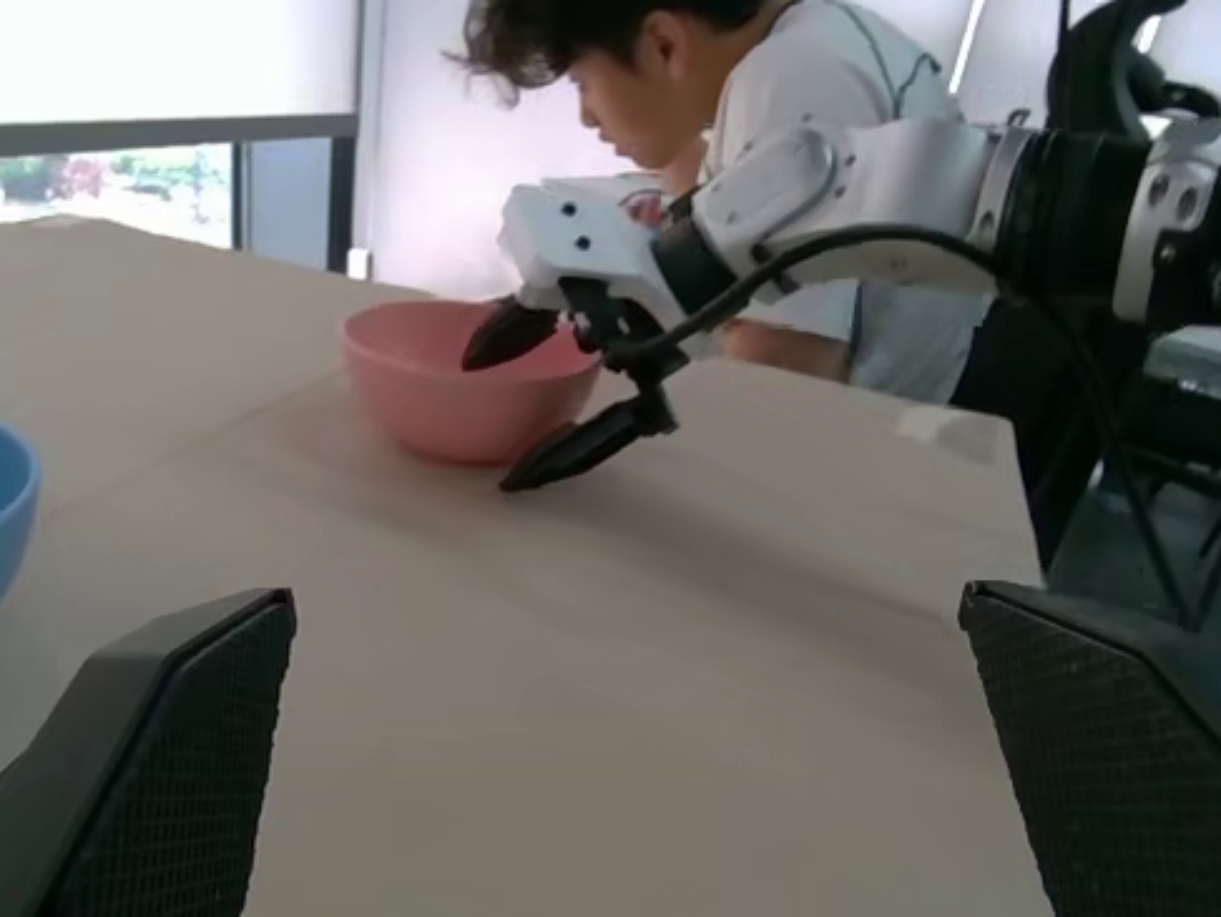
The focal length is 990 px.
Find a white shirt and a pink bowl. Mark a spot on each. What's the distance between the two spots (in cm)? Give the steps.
White shirt: pixel (837, 64), depth ≈ 88.9 cm
Pink bowl: pixel (408, 378), depth ≈ 45.0 cm
Gap across the image ≈ 48.6 cm
Depth gap = 88.9 - 45.0 = 43.9 cm
Distance = √(gap across the image² + depth gap²) = √(48.6² + 43.9²) = 65.5 cm
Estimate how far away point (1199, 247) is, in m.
0.315
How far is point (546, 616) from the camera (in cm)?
36.7
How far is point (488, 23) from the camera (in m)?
0.912
